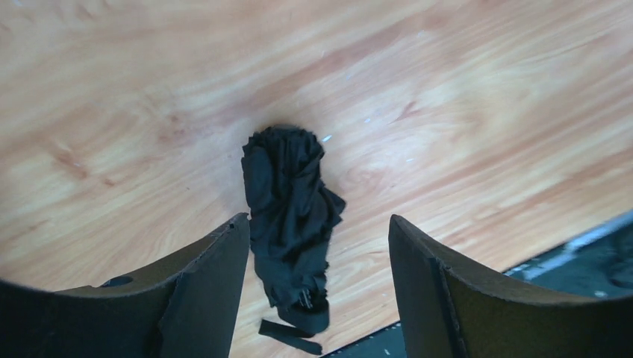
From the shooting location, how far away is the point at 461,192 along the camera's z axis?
31.0 cm

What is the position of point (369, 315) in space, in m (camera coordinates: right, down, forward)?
(0.049, 0.140, 0.337)

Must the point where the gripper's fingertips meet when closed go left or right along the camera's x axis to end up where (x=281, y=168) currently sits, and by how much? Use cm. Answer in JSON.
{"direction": "left", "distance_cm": 2.6}

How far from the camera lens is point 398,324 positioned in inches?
13.52

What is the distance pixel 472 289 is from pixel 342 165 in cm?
22.1

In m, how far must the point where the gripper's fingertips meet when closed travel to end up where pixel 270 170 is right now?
0.08

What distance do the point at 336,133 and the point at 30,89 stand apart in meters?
0.24

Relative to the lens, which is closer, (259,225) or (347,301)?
(259,225)

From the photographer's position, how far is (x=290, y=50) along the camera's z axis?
25.5 centimetres

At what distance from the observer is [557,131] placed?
0.30 m

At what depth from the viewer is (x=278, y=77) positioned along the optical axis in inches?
10.23

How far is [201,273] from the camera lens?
0.09 metres

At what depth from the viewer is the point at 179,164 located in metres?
0.27

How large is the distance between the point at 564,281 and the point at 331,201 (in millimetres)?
296

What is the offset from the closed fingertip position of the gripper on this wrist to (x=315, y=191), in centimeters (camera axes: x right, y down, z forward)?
(-0.4, -1.1, 8.3)

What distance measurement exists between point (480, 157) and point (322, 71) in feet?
0.55

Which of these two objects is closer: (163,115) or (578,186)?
(163,115)

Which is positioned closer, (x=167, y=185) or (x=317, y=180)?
(x=317, y=180)

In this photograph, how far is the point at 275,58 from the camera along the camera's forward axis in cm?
25.6

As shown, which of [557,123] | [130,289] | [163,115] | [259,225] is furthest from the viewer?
[557,123]

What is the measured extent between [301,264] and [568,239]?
29.8 centimetres

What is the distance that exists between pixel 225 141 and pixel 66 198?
0.462 ft

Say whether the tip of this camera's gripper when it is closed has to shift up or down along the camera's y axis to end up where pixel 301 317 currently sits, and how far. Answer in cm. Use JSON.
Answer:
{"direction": "down", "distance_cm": 9.7}

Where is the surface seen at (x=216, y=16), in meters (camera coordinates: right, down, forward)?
(-0.080, -0.125, 0.242)

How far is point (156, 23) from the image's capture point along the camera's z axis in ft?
0.78

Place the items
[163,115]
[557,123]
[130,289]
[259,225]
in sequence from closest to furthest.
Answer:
[130,289], [259,225], [163,115], [557,123]

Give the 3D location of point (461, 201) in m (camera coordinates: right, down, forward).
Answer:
(0.135, 0.019, 0.312)
